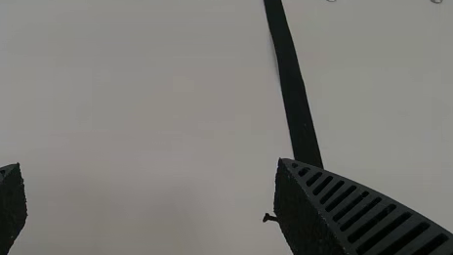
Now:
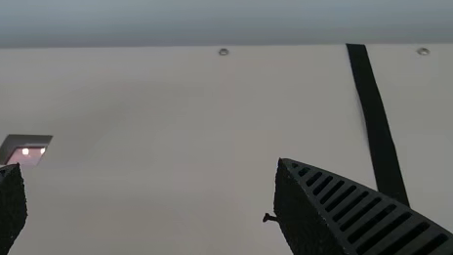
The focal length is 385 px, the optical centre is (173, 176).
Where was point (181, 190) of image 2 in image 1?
[94, 131]
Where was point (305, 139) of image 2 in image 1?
[219, 79]
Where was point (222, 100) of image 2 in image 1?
[137, 43]
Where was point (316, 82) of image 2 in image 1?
[232, 26]
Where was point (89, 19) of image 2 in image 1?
out of view
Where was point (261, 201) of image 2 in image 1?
[176, 139]
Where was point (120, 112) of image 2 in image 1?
[28, 56]
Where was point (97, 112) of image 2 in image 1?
[2, 56]
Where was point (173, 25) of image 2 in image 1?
out of view
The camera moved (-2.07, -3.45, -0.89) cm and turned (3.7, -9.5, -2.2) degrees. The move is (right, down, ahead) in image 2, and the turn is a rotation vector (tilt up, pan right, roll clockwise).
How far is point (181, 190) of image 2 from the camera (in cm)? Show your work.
Match in image 1: (94, 131)
Lens distortion: small
With the camera's turn undone = (94, 131) rotated by (-3.7, 9.5, 2.2) degrees = (160, 155)
Parallax in y = 155 − 190 = -35 px
Pixels from centre = 155 − 176 = -21 px
Depth = (focal length × move down − pixels from centre × move ahead) ÷ parallax = (385 × (-3.45) − (-21) × (-0.89)) ÷ (-35) = (-1328.25 − 18.69) ÷ (-35) = -1346.94 ÷ (-35) = 38.5 cm
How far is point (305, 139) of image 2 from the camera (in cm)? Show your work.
Match in image 1: (219, 79)
Lens distortion: small
With the camera's turn undone = (219, 79) rotated by (-3.7, 9.5, 2.2) degrees = (288, 105)
Parallax in y = 105 − 139 = -34 px
Pixels from centre = 105 − 176 = -71 px
Depth = (focal length × move down − pixels from centre × move ahead) ÷ parallax = (385 × (-3.45) − (-71) × (-0.89)) ÷ (-34) = (-1328.25 − 63.19) ÷ (-34) = -1391.44 ÷ (-34) = 40.9 cm
